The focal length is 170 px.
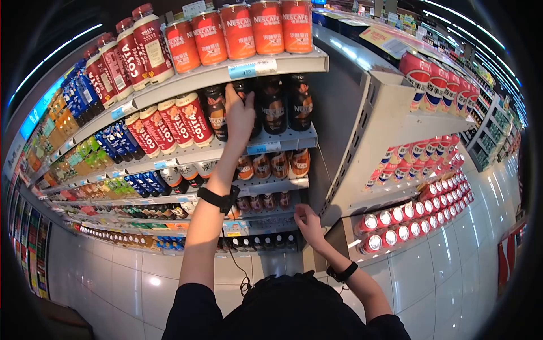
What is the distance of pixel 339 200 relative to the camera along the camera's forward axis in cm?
45.8

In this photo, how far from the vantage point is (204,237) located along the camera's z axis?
11.10 inches

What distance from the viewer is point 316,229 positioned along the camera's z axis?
430 millimetres

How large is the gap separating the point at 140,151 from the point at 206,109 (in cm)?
26.5

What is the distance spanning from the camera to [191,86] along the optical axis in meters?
0.273

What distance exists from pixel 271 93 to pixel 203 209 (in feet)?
0.867

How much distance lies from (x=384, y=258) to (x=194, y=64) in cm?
188.8

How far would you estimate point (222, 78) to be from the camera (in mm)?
266

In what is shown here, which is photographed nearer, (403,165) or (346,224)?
(403,165)

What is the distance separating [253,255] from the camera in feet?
4.485

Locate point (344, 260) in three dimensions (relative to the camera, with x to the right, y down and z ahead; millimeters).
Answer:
(195, 227, 369)

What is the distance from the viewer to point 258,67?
251 mm

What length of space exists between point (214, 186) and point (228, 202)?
0.140 feet

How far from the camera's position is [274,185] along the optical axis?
23.45 inches

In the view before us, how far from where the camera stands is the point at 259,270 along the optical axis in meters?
1.329

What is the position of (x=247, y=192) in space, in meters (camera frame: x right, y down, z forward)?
(-0.068, 0.072, 0.595)

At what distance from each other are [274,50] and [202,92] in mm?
187

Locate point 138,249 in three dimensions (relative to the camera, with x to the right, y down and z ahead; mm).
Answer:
(-1322, 809, 1284)

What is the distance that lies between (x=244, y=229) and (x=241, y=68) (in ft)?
3.094
